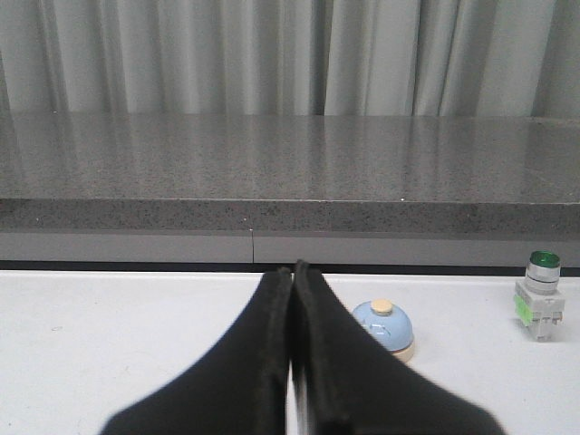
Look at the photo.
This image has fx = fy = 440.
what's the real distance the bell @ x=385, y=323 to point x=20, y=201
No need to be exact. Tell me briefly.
Close to 43 cm.
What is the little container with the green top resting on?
It is resting on the white tabletop.
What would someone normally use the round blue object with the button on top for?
It looks like a call bell, which is normally pressed to ring and get someone's attention.
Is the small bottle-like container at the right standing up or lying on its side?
It is standing upright.
